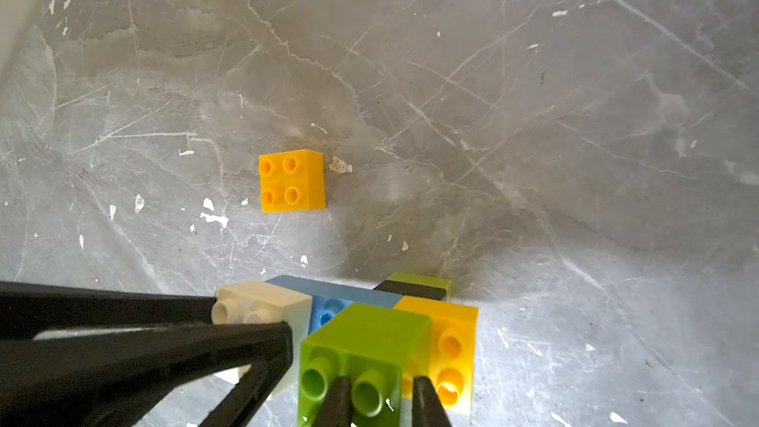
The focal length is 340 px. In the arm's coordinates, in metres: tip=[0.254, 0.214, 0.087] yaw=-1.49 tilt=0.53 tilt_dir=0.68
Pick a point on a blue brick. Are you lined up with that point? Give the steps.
Blue brick: at (332, 296)
Where the gripper would land: (380, 393)
Error right in the image ≈ -0.031 m
Error up in the image ≈ 0.013 m
Image right, in the arm's axes = (cos(yaw), sin(yaw)) = (cos(-1.49), sin(-1.49)) = (0.081, -0.997)
Image up, in the arm's axes = (-sin(yaw), cos(yaw)) = (0.997, 0.081)
Move = error right * image right + error up * image up = -0.031 * (0.081, -0.997) + 0.013 * (0.997, 0.081) = (0.010, 0.032) m
Target = tip + move = (0.254, 0.214) + (0.010, 0.032) = (0.264, 0.246) m
Distance to move = sqrt(0.010^2 + 0.032^2) = 0.034 m
Lined up (within 0.02 m)? 0.034 >= 0.02, so no
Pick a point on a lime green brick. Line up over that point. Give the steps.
Lime green brick: at (404, 278)
Where the gripper would land: (380, 393)
Error right in the image ≈ -0.012 m, after correcting for the viewing angle (in raw pixels, the point is right of the landing spot)
Error up in the image ≈ 0.011 m
Image right, in the arm's axes = (cos(yaw), sin(yaw)) = (cos(-1.49), sin(-1.49)) = (0.081, -0.997)
Image up, in the arm's axes = (-sin(yaw), cos(yaw)) = (0.997, 0.081)
Move = error right * image right + error up * image up = -0.012 * (0.081, -0.997) + 0.011 * (0.997, 0.081) = (0.010, 0.013) m
Target = tip + move = (0.254, 0.214) + (0.010, 0.013) = (0.264, 0.227) m
Distance to move = sqrt(0.010^2 + 0.013^2) = 0.016 m
Lined up already (within 0.02 m)? 0.016 < 0.02, so yes
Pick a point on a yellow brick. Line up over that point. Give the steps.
Yellow brick: at (292, 171)
Where the gripper would land: (380, 393)
Error right in the image ≈ -0.068 m
Error up in the image ≈ 0.061 m
Image right, in the arm's axes = (cos(yaw), sin(yaw)) = (cos(-1.49), sin(-1.49)) = (0.081, -0.997)
Image up, in the arm's axes = (-sin(yaw), cos(yaw)) = (0.997, 0.081)
Move = error right * image right + error up * image up = -0.068 * (0.081, -0.997) + 0.061 * (0.997, 0.081) = (0.055, 0.073) m
Target = tip + move = (0.254, 0.214) + (0.055, 0.073) = (0.309, 0.287) m
Distance to move = sqrt(0.055^2 + 0.073^2) = 0.091 m
Lined up already (within 0.02 m)? 0.091 >= 0.02, so no
